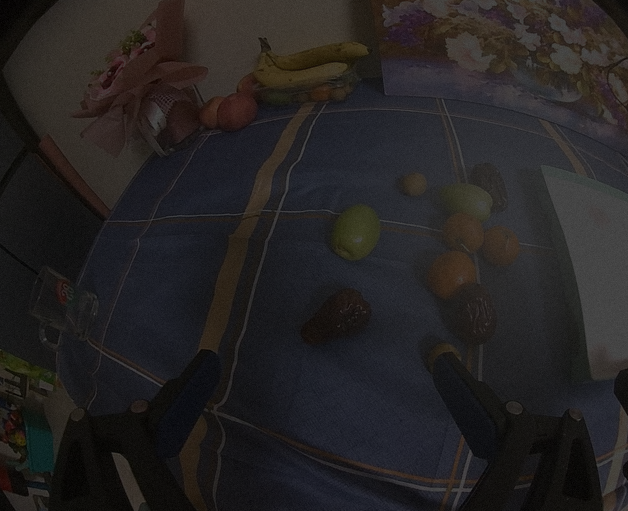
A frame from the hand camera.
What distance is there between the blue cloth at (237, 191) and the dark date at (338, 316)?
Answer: My estimate is 0.219 m.
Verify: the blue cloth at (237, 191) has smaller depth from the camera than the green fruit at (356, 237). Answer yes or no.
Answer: No
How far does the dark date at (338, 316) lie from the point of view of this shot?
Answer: Approximately 0.173 m.
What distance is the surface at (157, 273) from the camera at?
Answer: 0.279 m.
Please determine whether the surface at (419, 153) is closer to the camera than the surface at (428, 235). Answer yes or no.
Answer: No
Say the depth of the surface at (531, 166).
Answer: The camera is 0.223 m from the surface at (531, 166).
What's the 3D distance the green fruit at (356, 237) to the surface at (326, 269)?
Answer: Roughly 0.041 m in a straight line.
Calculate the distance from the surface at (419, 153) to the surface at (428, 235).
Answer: I get 0.120 m.
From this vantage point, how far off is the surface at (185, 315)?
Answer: Roughly 0.236 m.
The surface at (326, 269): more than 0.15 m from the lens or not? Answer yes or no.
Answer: Yes
